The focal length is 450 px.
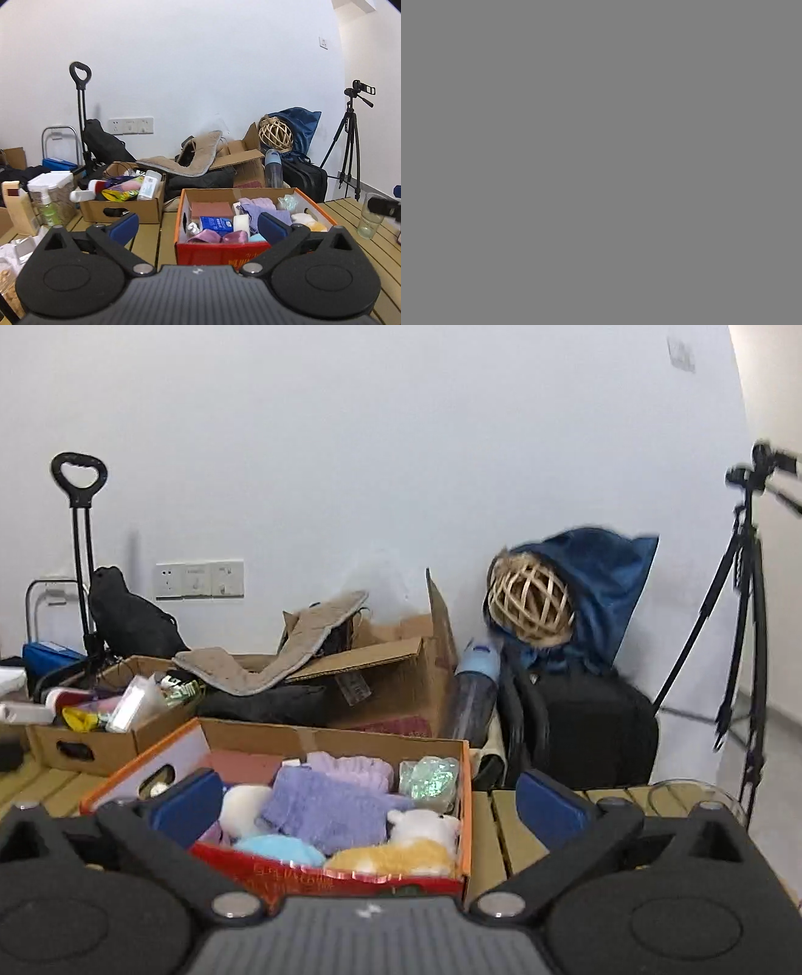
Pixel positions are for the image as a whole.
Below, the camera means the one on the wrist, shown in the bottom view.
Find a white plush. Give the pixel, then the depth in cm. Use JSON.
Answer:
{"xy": [424, 826], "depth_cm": 35.7}

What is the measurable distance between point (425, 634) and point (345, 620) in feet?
0.650

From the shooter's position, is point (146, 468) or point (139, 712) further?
point (146, 468)

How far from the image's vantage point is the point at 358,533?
101.1cm

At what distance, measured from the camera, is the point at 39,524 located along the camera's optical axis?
99.5cm

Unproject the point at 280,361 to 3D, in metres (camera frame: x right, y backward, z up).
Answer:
(-0.282, -0.918, 0.712)

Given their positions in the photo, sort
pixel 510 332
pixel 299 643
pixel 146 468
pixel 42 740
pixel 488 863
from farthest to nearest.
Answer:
pixel 146 468, pixel 510 332, pixel 299 643, pixel 42 740, pixel 488 863

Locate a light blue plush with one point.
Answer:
(279, 849)

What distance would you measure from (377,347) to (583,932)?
115.6 centimetres

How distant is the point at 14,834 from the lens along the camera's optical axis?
0.195ft

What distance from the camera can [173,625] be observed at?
91.8 cm

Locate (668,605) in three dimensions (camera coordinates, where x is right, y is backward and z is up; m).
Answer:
(0.693, -1.023, 0.121)

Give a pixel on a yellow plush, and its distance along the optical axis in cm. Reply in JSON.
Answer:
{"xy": [388, 859], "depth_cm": 29.8}

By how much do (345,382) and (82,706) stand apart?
0.887 m

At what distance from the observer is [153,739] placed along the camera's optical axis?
1.651ft

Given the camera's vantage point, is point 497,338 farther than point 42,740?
Yes

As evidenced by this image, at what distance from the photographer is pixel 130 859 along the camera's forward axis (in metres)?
0.065

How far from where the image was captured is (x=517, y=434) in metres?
0.951

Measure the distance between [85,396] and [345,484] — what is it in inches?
33.91

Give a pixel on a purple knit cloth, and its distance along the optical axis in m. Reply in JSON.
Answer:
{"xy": [327, 805], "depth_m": 0.393}

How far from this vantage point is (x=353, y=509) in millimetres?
1000
